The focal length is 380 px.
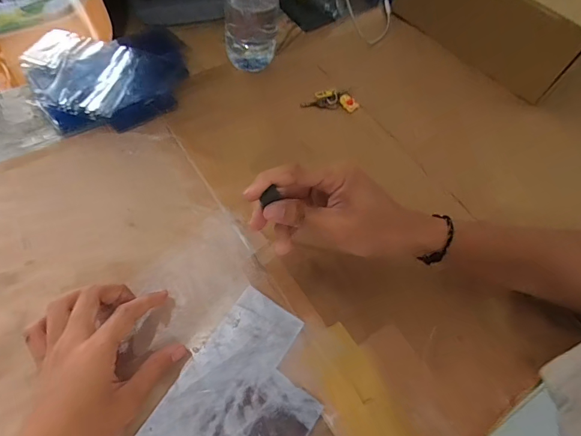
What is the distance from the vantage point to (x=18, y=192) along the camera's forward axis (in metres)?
0.364

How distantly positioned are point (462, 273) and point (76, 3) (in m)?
0.582

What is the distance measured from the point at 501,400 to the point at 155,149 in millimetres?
408

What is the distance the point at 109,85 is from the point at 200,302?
0.266 metres

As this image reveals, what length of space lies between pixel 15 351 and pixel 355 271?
0.299m

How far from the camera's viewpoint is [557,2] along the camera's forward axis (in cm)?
58.2

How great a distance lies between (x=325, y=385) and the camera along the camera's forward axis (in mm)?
311

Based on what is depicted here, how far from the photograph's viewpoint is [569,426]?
0.311m

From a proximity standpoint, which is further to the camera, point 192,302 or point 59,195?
point 59,195

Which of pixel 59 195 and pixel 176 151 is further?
pixel 176 151

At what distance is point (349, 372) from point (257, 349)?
0.259ft

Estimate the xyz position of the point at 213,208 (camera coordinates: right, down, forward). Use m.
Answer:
(-0.079, -0.010, 0.378)

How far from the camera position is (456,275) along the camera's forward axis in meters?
0.363

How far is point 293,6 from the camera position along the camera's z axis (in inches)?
23.54

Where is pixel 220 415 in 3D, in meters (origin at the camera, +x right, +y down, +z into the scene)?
(-0.055, 0.155, 0.291)

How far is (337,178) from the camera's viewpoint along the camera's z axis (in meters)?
0.282

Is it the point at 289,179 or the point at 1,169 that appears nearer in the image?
the point at 289,179

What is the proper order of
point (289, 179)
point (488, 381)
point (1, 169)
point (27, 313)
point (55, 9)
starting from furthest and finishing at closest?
point (55, 9)
point (1, 169)
point (488, 381)
point (27, 313)
point (289, 179)

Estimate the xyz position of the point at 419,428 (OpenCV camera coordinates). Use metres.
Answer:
(0.103, 0.171, 0.315)

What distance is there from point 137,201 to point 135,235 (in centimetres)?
3.9

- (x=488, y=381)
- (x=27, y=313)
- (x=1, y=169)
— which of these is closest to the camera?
(x=27, y=313)

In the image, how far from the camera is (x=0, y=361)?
287 millimetres

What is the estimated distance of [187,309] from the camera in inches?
12.86
